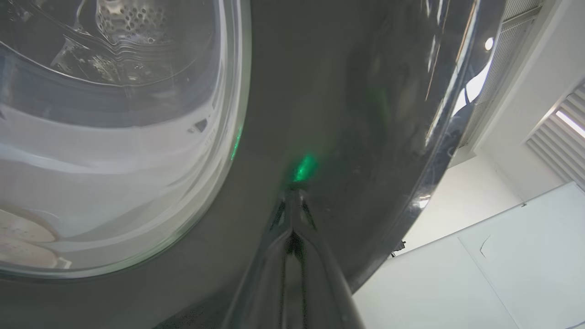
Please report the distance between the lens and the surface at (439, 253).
around 121.3 cm
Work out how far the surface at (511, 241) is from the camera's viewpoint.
around 112.3 cm
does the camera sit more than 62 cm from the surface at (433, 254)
yes
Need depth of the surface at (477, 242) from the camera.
around 117.5 cm
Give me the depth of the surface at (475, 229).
around 119.7 cm
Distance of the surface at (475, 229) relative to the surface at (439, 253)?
around 23.4 cm
